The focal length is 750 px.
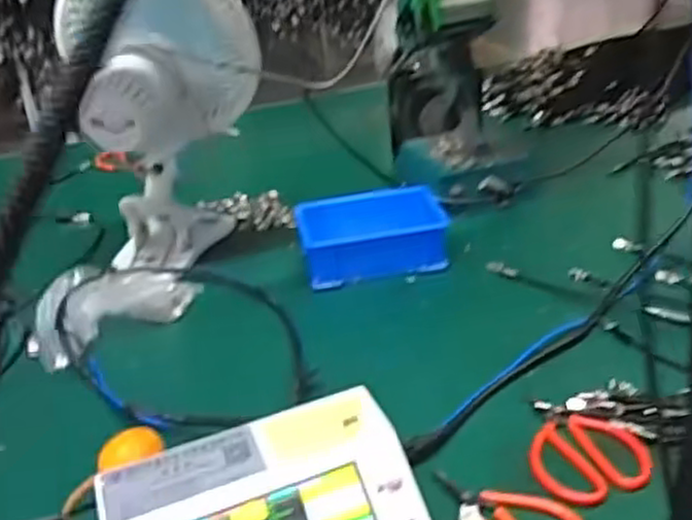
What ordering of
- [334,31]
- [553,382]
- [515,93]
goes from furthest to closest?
[334,31] → [515,93] → [553,382]

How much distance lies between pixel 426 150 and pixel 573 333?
354 mm

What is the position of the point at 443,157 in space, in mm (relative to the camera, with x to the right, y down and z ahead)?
(117, -124, 900)

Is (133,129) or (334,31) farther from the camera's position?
(334,31)

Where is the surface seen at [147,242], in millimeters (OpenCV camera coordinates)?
(-215, -19, 829)

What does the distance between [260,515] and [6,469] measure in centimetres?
25.4

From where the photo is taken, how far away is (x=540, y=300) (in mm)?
704

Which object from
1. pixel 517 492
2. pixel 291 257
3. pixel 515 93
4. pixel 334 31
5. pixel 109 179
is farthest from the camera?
pixel 334 31

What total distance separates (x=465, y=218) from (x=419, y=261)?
0.411 feet

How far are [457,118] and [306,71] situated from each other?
103.0 cm

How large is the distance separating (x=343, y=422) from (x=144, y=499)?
11.9 centimetres

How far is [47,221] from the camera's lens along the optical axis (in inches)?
34.93

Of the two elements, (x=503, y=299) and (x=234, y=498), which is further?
(x=503, y=299)

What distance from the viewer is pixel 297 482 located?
43.3 centimetres

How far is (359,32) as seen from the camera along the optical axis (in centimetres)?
180.5

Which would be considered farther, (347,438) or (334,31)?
(334,31)

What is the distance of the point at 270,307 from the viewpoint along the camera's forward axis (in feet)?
2.39

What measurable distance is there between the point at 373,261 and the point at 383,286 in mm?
30

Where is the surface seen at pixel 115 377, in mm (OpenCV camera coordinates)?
(-194, 99, 647)

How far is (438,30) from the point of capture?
0.82 metres

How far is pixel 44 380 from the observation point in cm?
66.0

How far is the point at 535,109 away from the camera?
109.7 centimetres

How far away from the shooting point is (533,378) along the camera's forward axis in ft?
1.98
